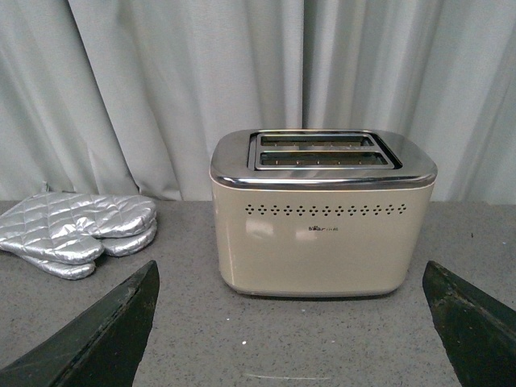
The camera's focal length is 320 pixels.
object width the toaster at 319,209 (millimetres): 230
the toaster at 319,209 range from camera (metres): 0.336
